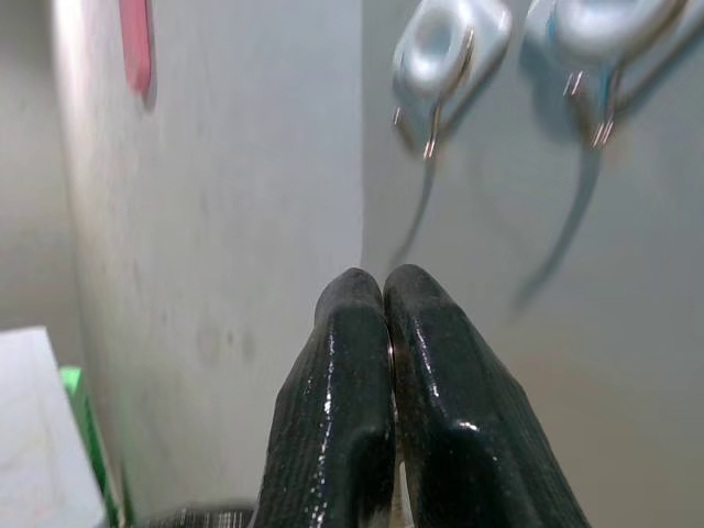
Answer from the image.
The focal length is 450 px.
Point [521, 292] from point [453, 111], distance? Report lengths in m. I get 0.071 m.
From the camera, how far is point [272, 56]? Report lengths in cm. It's about 30.2 cm away.
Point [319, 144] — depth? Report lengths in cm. 25.8 cm, roughly.
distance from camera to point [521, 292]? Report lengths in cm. It's about 14.7 cm away.
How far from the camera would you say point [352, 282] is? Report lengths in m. 0.089 m from the camera.
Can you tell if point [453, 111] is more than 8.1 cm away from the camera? yes
